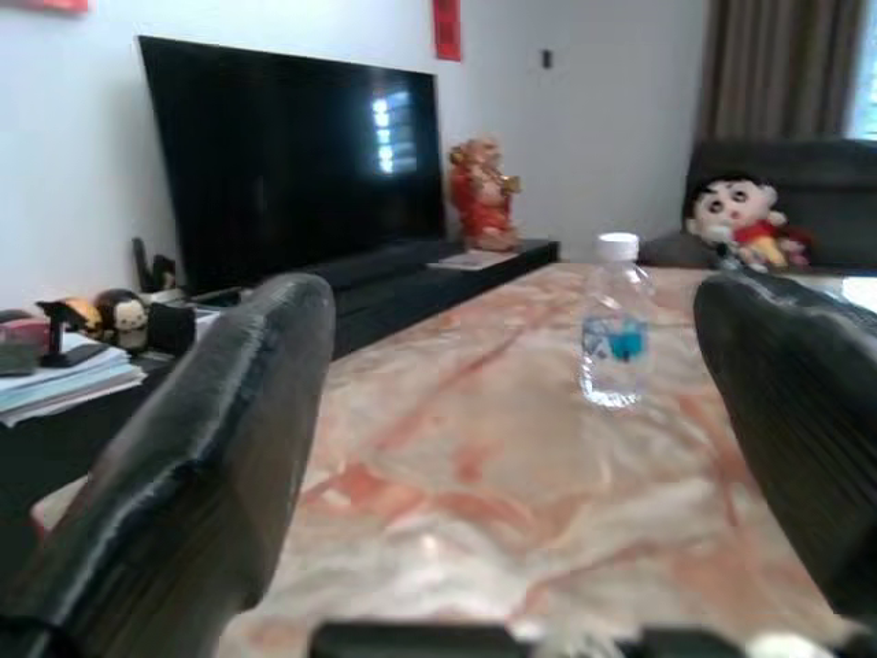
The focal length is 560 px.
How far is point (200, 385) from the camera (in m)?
0.063
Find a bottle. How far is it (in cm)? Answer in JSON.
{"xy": [620, 287], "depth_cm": 42.5}
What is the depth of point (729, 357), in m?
0.088
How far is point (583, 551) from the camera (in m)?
0.288
